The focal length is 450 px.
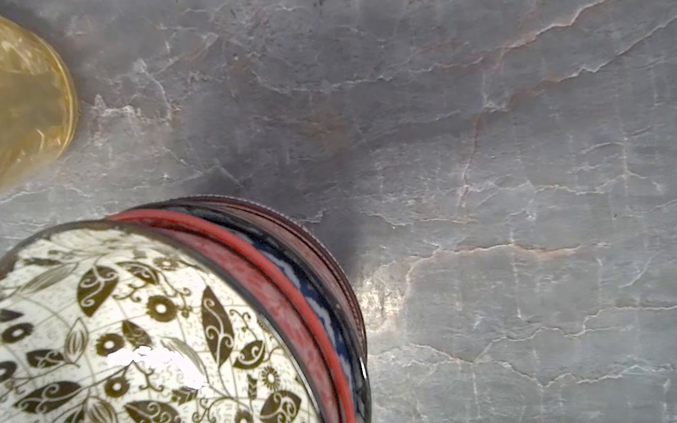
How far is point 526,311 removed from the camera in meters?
0.222

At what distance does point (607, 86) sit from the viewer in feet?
0.653

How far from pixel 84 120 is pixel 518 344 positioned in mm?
232

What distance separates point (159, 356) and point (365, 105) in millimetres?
129

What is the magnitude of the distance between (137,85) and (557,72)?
0.186 metres

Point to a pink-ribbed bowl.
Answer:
(332,276)

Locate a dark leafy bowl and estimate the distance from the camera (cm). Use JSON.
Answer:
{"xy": [143, 396], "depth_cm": 16.1}

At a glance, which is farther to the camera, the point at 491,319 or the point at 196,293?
the point at 491,319

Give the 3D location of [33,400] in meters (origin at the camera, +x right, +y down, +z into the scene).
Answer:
(-0.094, 0.055, 0.139)

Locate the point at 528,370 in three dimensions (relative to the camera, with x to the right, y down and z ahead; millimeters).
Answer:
(98, 77, 229)

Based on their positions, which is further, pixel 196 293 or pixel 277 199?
pixel 277 199

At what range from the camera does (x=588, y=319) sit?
222 millimetres

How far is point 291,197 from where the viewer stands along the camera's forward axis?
21.4 cm

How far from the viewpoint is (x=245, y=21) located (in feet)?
0.652

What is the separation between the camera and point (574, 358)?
22.6cm

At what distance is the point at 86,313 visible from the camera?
14.8 centimetres

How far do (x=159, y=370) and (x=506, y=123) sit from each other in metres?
0.172

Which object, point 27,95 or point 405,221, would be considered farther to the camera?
point 405,221

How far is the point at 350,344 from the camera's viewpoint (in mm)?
129
